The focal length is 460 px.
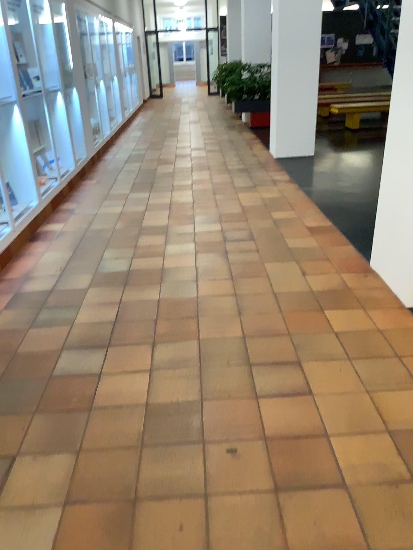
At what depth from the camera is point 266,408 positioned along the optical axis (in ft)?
6.61

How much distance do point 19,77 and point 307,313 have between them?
3.66m

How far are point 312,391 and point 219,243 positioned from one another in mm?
1917

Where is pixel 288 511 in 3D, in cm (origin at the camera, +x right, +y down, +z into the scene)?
(28, 82, 155)

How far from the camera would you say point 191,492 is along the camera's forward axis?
1642 mm

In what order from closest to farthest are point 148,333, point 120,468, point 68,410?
point 120,468 < point 68,410 < point 148,333

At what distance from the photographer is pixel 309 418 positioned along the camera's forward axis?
1948mm

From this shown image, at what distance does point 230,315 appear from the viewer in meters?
2.76

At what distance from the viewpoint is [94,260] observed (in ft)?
12.0

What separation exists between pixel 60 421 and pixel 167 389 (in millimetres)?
496

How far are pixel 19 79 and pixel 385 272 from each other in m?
3.83

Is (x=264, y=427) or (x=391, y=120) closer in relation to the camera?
(x=264, y=427)

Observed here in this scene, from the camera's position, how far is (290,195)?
4797mm

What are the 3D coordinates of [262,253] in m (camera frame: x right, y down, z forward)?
(0.45, -0.12, 3.59)

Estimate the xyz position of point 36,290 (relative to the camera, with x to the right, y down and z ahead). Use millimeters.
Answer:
(-1191, 149, 3230)

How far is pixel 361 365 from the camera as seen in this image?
2.28m

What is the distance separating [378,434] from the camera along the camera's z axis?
186 centimetres

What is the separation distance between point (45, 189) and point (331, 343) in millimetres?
3628

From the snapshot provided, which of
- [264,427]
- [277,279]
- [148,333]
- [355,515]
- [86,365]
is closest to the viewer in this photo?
[355,515]

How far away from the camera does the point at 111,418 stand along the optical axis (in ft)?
6.59

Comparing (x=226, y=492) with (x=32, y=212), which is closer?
(x=226, y=492)

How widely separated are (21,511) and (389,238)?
2416mm

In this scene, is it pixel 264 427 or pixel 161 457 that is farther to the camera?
pixel 264 427
